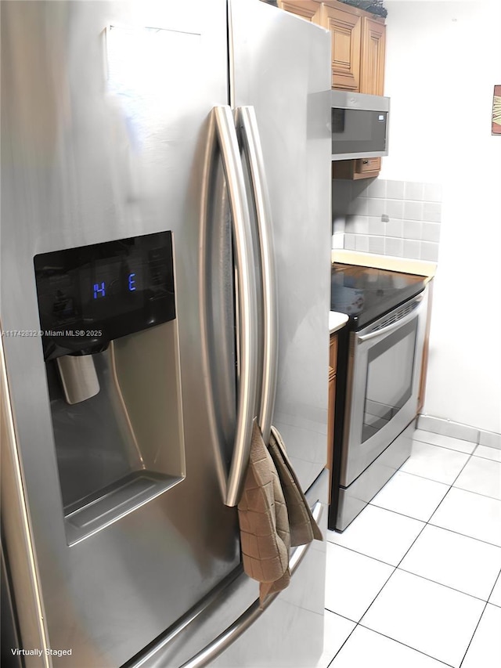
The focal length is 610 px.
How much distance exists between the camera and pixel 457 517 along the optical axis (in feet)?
8.44

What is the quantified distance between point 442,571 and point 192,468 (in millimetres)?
1622

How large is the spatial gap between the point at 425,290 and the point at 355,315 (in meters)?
0.79

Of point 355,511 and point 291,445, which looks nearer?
point 291,445

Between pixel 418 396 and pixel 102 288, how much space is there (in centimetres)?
257

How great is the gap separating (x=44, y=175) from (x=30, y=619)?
0.57m

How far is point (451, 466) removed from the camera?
2.97m

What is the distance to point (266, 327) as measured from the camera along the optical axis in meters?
1.03

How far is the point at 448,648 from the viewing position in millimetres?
1896

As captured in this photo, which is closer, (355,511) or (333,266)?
(355,511)

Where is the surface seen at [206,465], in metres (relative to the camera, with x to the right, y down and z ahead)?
(-0.08, 0.22, 1.04)

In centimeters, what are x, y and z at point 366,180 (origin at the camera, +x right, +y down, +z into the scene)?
(60, -79, 314)

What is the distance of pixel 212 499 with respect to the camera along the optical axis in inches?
42.2

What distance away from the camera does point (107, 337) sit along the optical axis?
0.84 m

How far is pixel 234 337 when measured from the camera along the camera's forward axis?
3.40 feet

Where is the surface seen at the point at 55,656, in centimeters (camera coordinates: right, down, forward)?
(-26, 44, 82)

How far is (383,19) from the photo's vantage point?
2803 millimetres

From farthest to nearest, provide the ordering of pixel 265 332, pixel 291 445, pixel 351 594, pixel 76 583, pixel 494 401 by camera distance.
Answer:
pixel 494 401 > pixel 351 594 > pixel 291 445 > pixel 265 332 > pixel 76 583

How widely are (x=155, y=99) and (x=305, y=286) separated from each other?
54 cm

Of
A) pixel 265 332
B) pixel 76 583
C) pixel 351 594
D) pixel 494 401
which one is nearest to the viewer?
pixel 76 583

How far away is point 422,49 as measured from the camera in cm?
282

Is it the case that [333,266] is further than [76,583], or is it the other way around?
[333,266]

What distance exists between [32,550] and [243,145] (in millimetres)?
665
